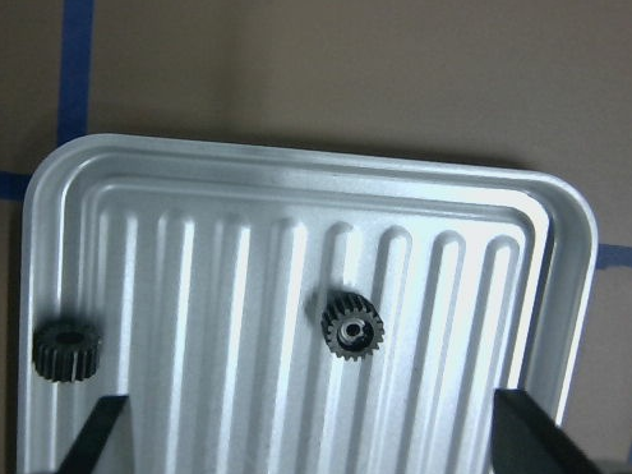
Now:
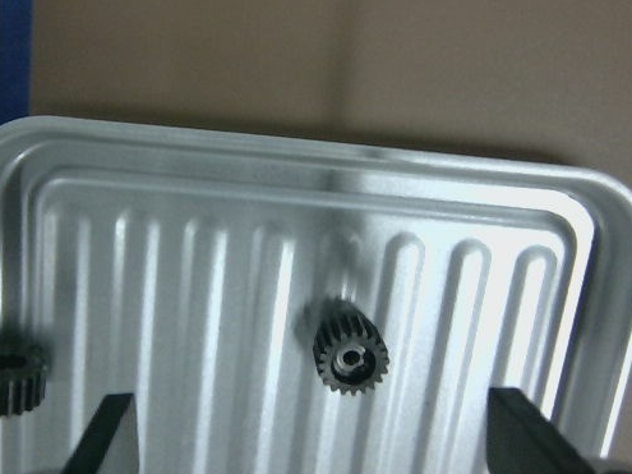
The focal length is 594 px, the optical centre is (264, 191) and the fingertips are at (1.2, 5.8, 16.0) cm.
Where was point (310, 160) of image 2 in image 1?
[319, 167]
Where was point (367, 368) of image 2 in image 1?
[366, 338]
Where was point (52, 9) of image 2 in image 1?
[108, 45]
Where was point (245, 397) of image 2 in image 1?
[264, 367]
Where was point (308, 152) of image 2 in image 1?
[317, 161]
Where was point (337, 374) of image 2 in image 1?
[342, 344]
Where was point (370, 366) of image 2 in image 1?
[369, 336]
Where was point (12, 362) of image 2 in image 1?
[71, 338]
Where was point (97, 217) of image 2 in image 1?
[142, 217]
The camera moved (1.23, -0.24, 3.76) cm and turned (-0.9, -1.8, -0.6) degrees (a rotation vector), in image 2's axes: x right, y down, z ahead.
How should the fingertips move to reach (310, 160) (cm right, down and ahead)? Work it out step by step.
Match in image 1: (319, 167)
Lens distortion: small
Corrected for the turn = (319, 167) rotated by (0.9, 1.8, 0.6) degrees = (338, 158)
Disparity in x = 338 - 310 = 28 px
Pixels from centre = 338 - 264 = 74 px
Depth = (focal length * move right - pixels from centre * move ahead) / disparity = (594 * 1.23 - 74 * 3.76) / 28 = (730.62 - 278.24) / 28 = 452.38 / 28 = 16.2 cm
Right of the camera = (x - centre x) * depth / focal length = (310 - 264) * 16.2 / 594 = 1.3 cm
Down from the camera = (y - centre y) * depth / focal length = (160 - 191) * 16.2 / 594 = -0.8 cm
Offset = (right, down, depth) - fingertips = (1.3, -0.8, 16.2) - (1.2, 5.8, 16.0) = (0.1, -6.6, 0.2) cm
Would the fingertips close on that exact spot? no
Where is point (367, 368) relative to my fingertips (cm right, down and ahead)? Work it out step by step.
Match in image 1: (366, 338)
Lens distortion: small
Corrected for the turn = (366, 338) rotated by (0.9, 1.8, 0.6) degrees = (383, 330)
Disparity in y = 330 - 368 = -38 px
Pixels from centre = 330 - 191 = 139 px
Depth = (focal length * move down - pixels from centre * move ahead) / disparity = (594 * (-0.24) - 139 * 3.76) / (-38) = (-142.56 - 522.64) / (-38) = -665.2 / (-38) = 17.5 cm
Right of the camera = (x - centre x) * depth / focal length = (367 - 264) * 17.5 / 594 = 3.0 cm
Down from the camera = (y - centre y) * depth / focal length = (368 - 191) * 17.5 / 594 = 5.2 cm
Offset = (right, down, depth) - fingertips = (3.0, 5.2, 17.5) - (1.2, 5.8, 16.0) = (1.8, -0.6, 1.5) cm
Would the fingertips close on that exact spot? no
